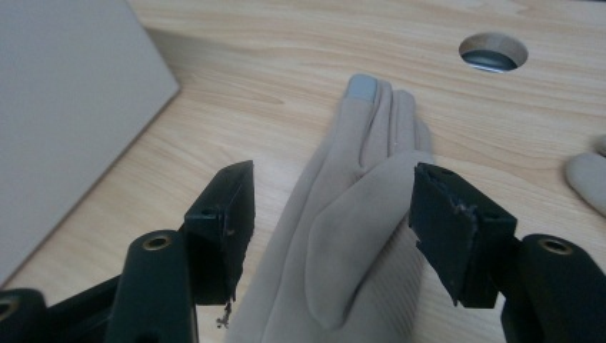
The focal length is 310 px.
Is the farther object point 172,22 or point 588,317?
point 172,22

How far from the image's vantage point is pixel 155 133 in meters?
0.253

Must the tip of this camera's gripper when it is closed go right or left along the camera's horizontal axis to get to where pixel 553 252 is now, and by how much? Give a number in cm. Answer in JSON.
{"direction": "right", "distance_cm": 4.1}

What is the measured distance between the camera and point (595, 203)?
17.0 centimetres

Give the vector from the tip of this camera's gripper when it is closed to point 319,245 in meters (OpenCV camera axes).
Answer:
(0.000, 0.033, 0.055)

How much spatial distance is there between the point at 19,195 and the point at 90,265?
60 millimetres

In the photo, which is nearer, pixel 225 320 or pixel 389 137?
pixel 225 320

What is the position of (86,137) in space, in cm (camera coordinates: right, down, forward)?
(-15.0, -2.3, 21.4)

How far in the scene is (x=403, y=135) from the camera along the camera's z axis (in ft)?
0.648

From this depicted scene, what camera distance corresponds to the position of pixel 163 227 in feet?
0.675

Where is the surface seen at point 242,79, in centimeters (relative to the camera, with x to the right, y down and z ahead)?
(-5.3, -8.1, 27.5)

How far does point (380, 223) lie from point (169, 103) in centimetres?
20.9

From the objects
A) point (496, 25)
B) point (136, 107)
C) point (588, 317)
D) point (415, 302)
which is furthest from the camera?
point (496, 25)

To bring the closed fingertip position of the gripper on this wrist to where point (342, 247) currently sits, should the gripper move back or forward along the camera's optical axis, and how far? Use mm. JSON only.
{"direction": "forward", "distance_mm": 48}

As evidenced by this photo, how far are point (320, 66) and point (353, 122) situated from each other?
0.090m

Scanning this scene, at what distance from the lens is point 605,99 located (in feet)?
0.688

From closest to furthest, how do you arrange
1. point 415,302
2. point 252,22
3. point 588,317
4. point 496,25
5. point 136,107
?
point 588,317, point 415,302, point 136,107, point 496,25, point 252,22

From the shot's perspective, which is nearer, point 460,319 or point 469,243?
point 469,243

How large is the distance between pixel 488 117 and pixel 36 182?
0.302 m

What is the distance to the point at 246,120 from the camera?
0.247 meters

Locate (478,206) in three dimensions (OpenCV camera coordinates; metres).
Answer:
(0.039, 0.008, 0.069)

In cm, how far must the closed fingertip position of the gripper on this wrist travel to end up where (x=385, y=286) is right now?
7.0

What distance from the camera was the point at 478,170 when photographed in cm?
19.5

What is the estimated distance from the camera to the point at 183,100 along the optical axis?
0.886ft

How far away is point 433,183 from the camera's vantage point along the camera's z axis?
84 millimetres

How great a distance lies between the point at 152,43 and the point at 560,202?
294 mm

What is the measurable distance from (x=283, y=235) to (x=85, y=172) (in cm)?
15.2
